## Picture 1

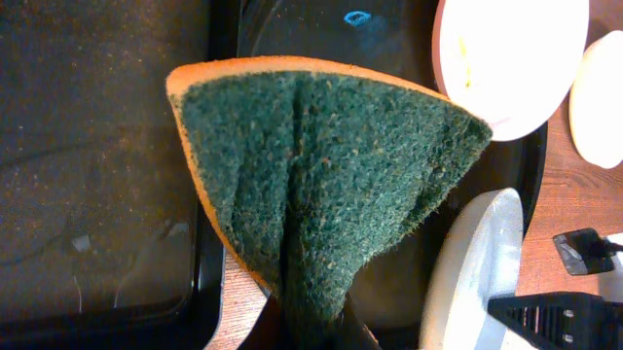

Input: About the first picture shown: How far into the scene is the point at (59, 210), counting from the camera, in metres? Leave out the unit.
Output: 0.161
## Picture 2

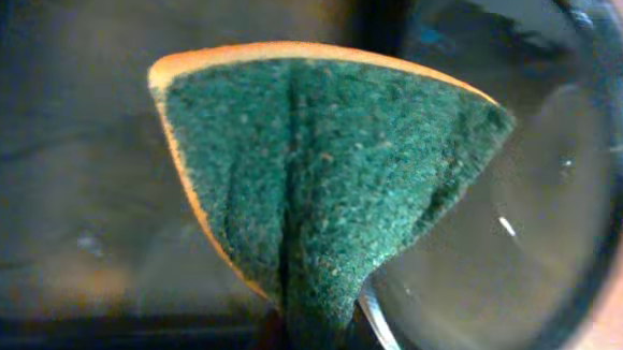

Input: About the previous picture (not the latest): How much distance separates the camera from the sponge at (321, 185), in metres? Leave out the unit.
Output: 0.068
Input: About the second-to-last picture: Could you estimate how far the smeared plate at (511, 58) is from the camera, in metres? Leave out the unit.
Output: 0.325
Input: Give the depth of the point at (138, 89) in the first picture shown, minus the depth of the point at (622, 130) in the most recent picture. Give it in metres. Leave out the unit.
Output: -0.187
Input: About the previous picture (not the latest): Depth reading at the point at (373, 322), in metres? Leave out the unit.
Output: 0.275
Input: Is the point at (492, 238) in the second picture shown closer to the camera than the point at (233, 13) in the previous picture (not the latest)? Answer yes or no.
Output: No
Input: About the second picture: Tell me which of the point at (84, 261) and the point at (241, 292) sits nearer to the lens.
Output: point at (84, 261)
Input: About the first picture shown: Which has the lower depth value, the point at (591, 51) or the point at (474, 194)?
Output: point at (474, 194)
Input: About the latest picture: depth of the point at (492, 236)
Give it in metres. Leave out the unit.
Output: 0.302
